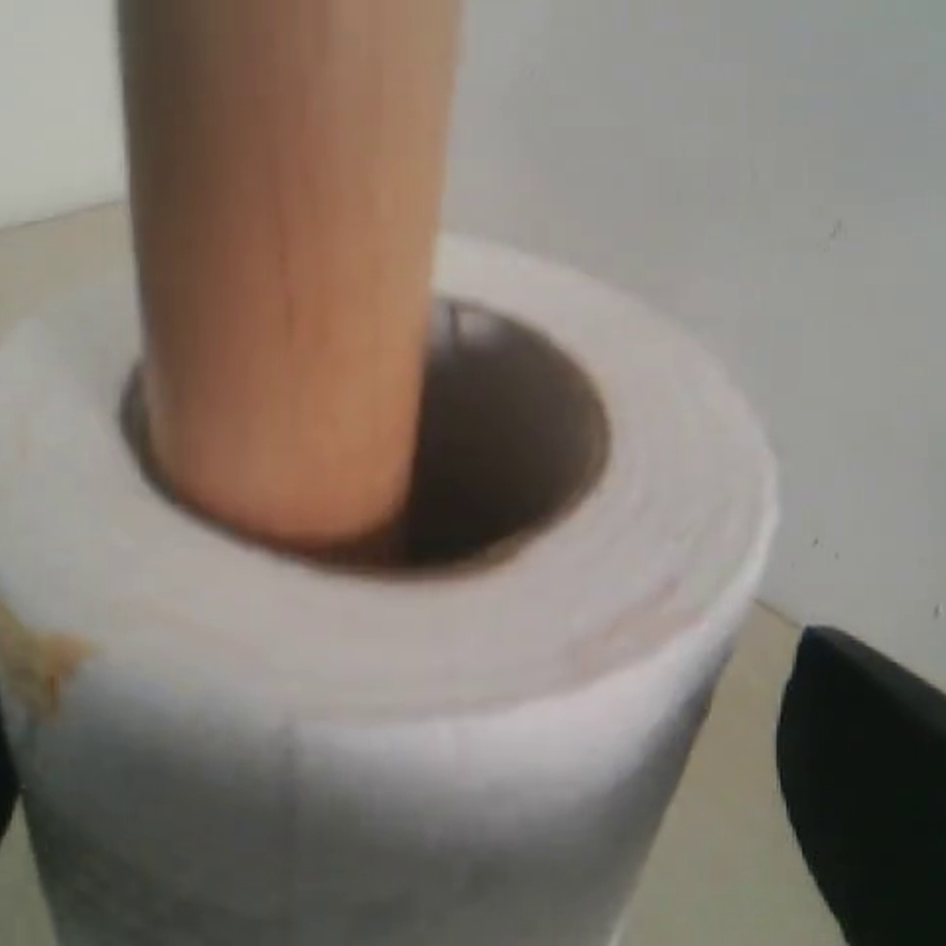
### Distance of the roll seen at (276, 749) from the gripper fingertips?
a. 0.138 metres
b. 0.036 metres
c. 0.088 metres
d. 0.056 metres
d.

